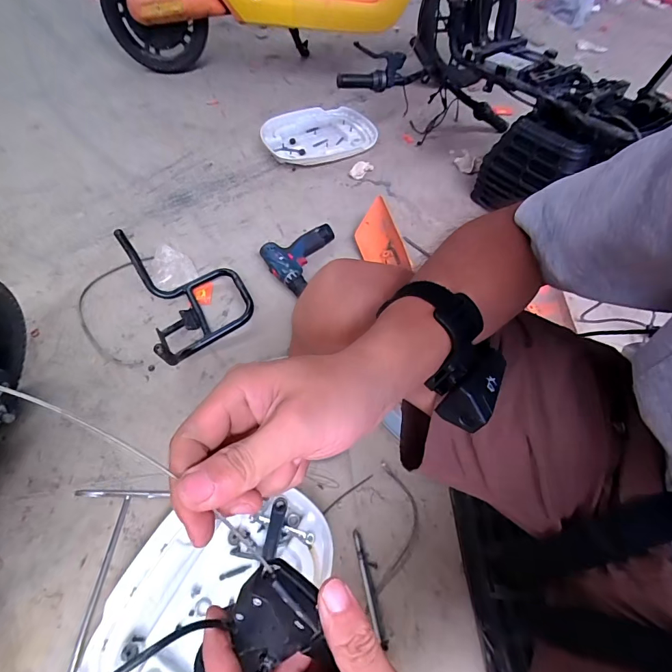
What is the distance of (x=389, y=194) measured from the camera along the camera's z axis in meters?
1.15

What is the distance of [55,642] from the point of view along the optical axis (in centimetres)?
55.1

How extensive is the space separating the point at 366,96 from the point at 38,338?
4.373ft

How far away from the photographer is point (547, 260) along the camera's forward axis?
299 mm

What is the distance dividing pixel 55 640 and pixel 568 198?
815 mm

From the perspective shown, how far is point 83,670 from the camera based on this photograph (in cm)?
51.5

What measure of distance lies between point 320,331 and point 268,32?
72.43 inches

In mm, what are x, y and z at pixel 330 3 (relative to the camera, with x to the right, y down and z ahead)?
(-20, -1119, 1279)

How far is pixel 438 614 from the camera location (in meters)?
0.59

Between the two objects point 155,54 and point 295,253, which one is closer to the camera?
point 295,253

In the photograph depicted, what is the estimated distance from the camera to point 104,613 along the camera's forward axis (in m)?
0.55

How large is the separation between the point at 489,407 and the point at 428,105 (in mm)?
1384

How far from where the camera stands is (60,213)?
1036 millimetres

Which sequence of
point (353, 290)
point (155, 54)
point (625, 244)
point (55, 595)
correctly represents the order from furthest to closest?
point (155, 54)
point (55, 595)
point (353, 290)
point (625, 244)

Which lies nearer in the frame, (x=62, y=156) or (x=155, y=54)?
(x=62, y=156)

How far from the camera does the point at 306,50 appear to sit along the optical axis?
1658 mm

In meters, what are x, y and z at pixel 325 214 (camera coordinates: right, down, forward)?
(-0.031, -0.342, 1.094)

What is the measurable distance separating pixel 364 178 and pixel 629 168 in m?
1.00

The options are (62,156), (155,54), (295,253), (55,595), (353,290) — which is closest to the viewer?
(353,290)

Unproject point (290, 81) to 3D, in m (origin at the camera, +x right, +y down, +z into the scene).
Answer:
(-0.178, -0.996, 1.495)

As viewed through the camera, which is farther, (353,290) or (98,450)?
(98,450)

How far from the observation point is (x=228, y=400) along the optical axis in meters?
0.19

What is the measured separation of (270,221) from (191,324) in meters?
0.37
